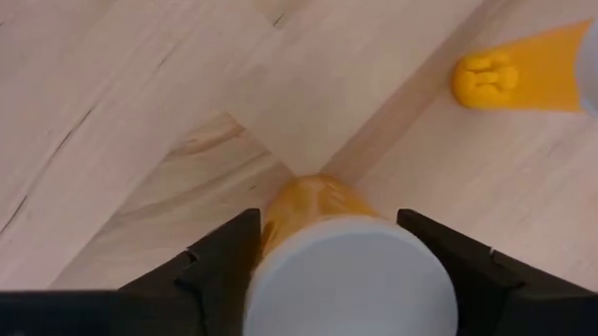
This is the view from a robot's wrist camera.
The estimated depth of the spot at 165,34 from the camera is 116 mm.
The estimated depth of the spot at 293,177 from the camera is 128 mm.
Looking through the camera, the spot at 432,33 is about 124 mm away.
The distance from the camera to the spot at 429,8 is 122 mm.
